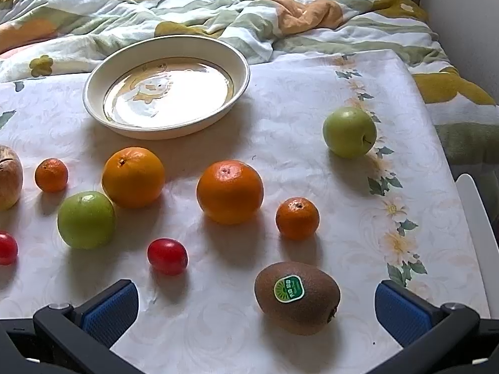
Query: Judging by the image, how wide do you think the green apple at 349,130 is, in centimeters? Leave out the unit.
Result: 5.2
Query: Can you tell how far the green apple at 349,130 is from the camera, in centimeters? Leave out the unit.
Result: 34.8
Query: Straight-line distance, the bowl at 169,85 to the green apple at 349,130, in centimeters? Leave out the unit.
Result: 23.0
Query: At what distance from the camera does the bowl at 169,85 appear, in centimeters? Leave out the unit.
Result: 44.2
